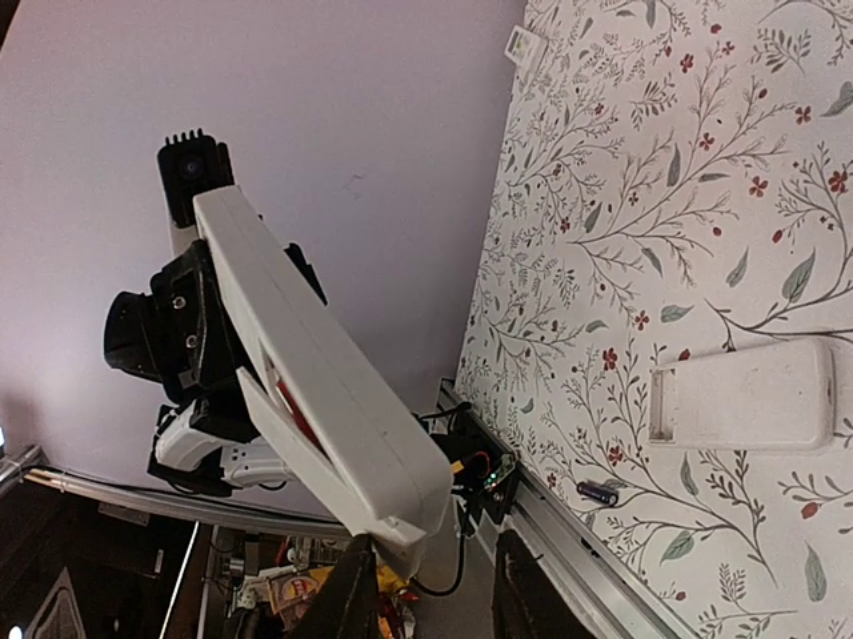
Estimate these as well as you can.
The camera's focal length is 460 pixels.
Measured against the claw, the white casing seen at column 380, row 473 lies left.
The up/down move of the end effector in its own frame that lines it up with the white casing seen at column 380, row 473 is 1.0 in up.
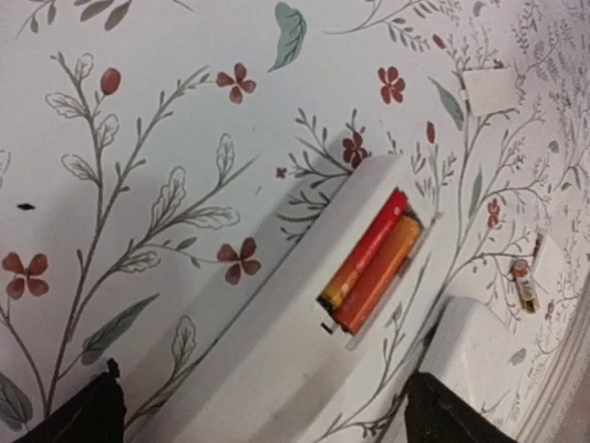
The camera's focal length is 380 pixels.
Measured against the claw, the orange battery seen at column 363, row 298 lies right.
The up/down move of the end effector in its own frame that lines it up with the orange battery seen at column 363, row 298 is 0.6 in up.
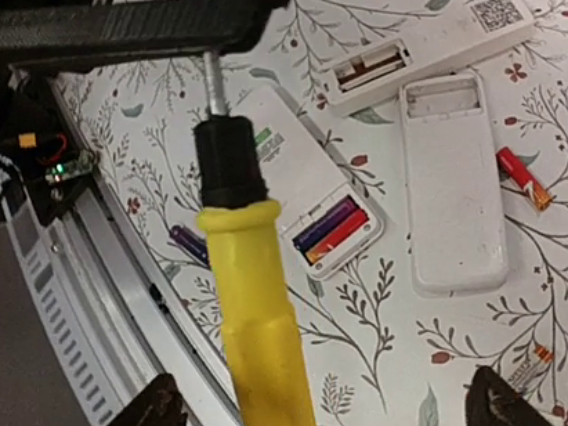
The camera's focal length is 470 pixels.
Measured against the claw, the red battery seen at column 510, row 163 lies right.
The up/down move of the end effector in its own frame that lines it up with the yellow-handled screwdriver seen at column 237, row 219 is 1.4 in up.
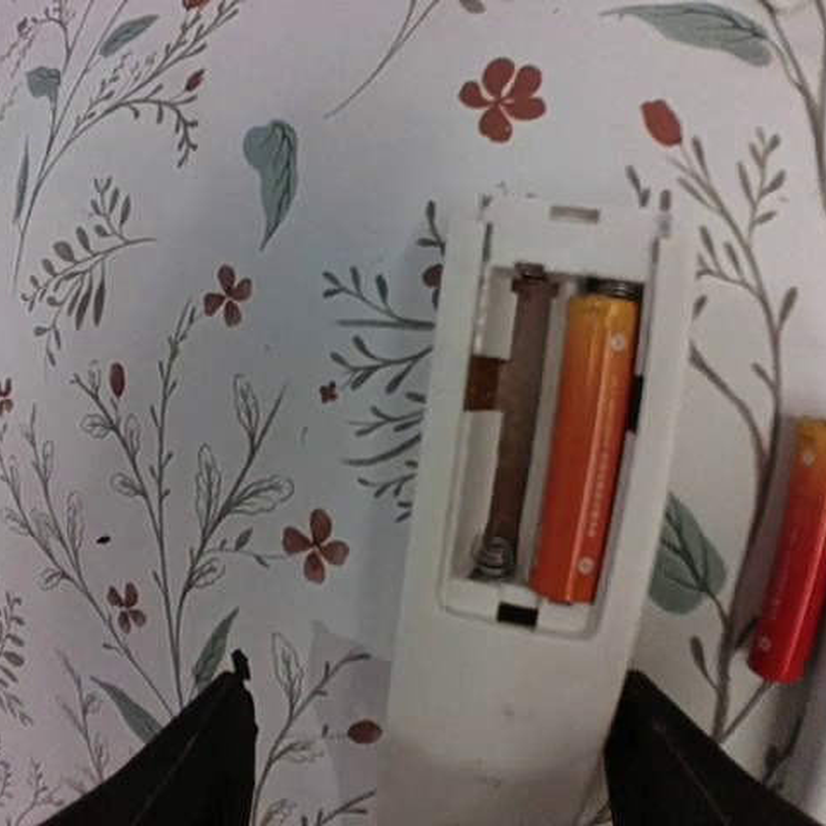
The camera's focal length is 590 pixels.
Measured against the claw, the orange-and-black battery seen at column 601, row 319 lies right.
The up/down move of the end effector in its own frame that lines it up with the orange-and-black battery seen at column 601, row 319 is 2.5 in up.
